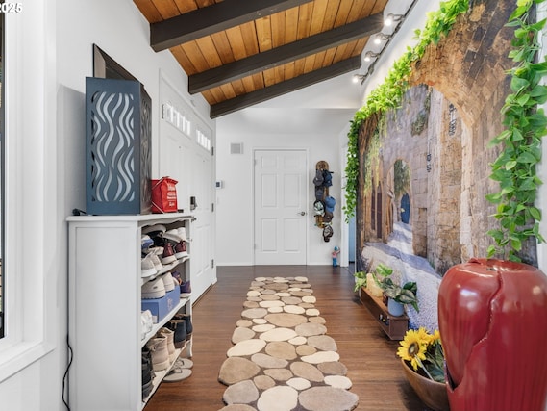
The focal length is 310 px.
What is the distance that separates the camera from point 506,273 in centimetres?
100

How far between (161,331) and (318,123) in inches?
147

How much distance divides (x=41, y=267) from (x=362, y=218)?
3066mm

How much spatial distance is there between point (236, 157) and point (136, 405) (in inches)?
168

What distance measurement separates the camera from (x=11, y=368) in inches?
45.1

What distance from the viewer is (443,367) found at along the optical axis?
5.09 ft

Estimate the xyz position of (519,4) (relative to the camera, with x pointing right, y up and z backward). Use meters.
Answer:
(0.88, 0.72, -1.07)

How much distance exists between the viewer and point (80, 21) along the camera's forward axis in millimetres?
1530

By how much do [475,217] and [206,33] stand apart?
2063 millimetres

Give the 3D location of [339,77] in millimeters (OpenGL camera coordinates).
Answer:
(866, 1662, -3981)

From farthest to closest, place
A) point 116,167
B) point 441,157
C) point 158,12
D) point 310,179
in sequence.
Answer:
point 310,179 > point 158,12 > point 441,157 > point 116,167

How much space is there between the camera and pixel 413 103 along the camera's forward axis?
2.19 m

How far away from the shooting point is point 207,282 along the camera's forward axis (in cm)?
381

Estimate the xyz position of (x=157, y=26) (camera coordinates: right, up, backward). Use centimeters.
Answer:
(-83, 129, -226)

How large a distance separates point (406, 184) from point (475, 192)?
0.90 metres

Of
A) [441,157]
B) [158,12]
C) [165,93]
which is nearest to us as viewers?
[441,157]

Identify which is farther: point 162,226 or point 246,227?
point 246,227

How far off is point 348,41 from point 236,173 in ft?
9.76

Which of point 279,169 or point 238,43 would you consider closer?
point 238,43

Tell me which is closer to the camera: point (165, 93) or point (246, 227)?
point (165, 93)

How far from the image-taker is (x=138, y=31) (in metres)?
2.11

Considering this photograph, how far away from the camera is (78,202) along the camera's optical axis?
1525 mm

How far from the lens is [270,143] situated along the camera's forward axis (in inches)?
209
